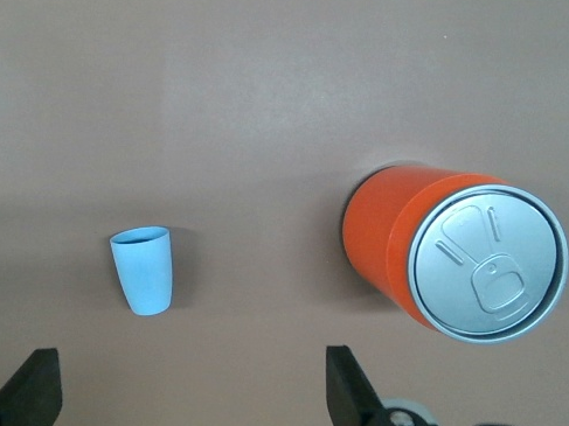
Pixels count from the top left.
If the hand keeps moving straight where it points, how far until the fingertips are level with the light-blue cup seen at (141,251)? 418 millimeters.
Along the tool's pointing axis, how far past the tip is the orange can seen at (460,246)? 295 millimeters.
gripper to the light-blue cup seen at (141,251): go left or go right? Left.
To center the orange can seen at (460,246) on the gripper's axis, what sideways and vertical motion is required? Right by 258 millimeters and down by 34 millimeters.
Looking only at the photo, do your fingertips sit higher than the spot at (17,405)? Yes.
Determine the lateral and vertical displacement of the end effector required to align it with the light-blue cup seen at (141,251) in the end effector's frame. Left by 91 millimeters and down by 69 millimeters.
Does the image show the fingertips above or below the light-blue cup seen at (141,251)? Below.
